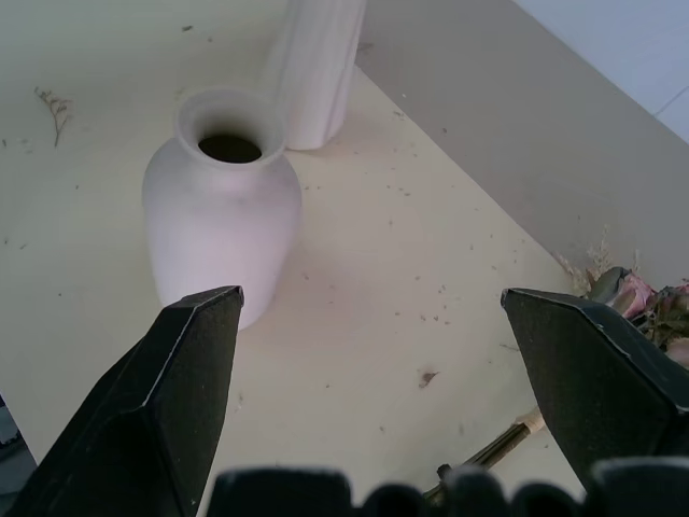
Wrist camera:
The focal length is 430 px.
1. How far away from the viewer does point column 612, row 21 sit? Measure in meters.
0.589
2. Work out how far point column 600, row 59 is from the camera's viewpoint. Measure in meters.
0.619
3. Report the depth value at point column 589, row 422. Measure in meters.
0.073
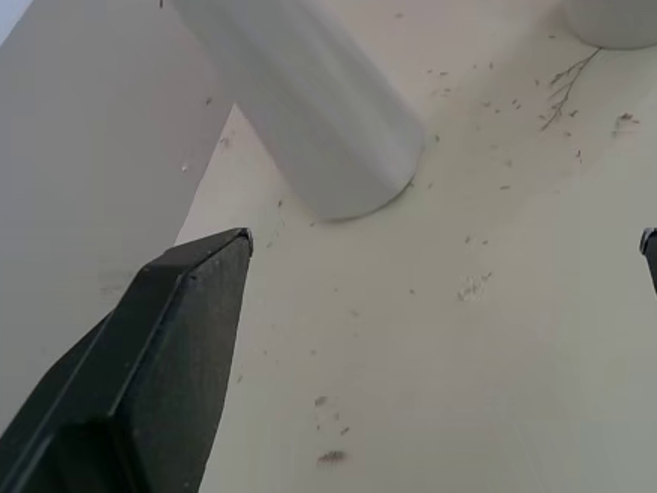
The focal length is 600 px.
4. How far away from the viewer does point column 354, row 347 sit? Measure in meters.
0.282
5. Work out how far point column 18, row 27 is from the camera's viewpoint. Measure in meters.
0.683
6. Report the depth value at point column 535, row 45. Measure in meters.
0.317
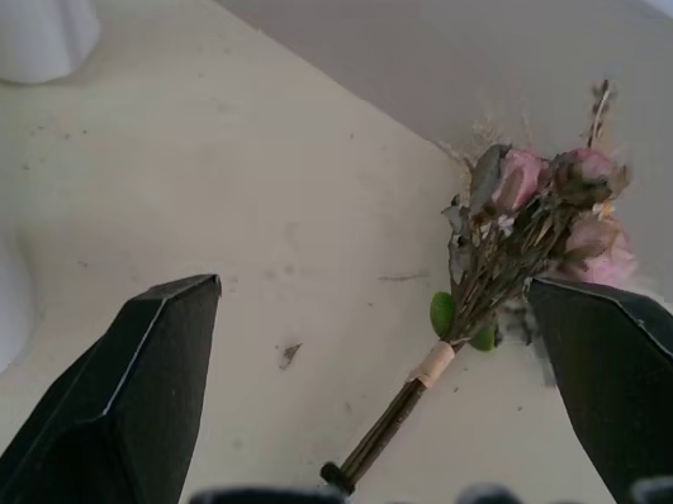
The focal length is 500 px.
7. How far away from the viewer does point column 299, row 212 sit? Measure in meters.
0.307
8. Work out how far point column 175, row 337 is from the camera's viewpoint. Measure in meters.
0.079
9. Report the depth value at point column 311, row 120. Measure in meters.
0.345
